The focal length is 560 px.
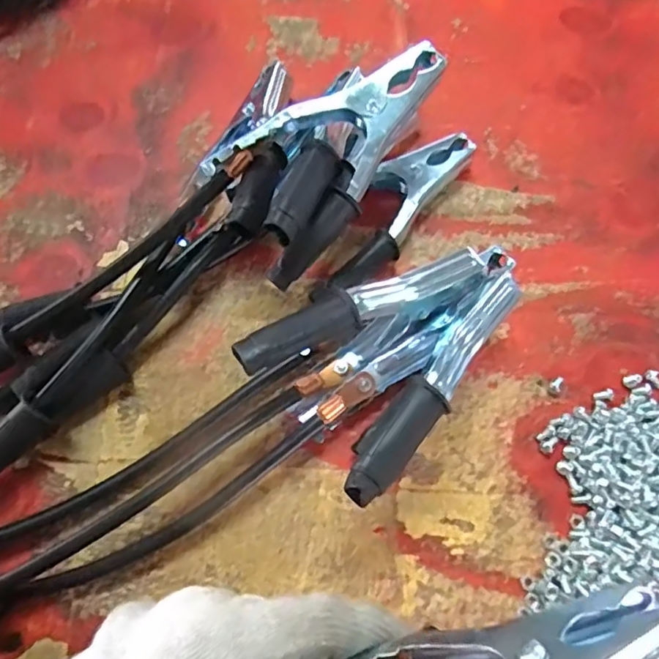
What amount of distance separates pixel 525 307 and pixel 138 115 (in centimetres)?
29.0

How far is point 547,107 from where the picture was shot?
401mm

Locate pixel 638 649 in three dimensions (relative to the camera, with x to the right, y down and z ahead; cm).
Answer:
(8.8, 9.1, 15.9)

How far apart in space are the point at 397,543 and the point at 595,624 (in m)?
0.14

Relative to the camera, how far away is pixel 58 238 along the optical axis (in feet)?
1.18

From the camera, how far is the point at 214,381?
330mm

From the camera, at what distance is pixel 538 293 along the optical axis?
1.155 feet

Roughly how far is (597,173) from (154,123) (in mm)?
306

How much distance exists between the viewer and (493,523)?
1.017ft

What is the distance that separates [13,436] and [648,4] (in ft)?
1.75

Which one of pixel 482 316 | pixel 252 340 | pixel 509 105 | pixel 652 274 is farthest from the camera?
pixel 509 105

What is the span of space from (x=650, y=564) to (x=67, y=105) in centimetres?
45.2

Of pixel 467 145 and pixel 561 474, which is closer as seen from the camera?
pixel 561 474

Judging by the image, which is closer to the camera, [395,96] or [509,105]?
[395,96]

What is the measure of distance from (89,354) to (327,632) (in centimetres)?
19.3

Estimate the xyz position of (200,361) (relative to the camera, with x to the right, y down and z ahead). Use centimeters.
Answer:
(-7.6, 1.9, 33.3)

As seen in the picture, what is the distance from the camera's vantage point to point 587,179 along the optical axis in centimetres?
38.0

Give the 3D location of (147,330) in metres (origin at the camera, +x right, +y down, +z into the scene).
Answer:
(-0.105, 0.001, 0.322)

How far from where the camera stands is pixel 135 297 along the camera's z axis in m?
0.32

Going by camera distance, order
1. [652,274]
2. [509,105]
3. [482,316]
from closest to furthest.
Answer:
1. [482,316]
2. [652,274]
3. [509,105]

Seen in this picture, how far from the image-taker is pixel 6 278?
0.35 m

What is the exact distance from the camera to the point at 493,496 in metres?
0.31

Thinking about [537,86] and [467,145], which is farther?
[537,86]
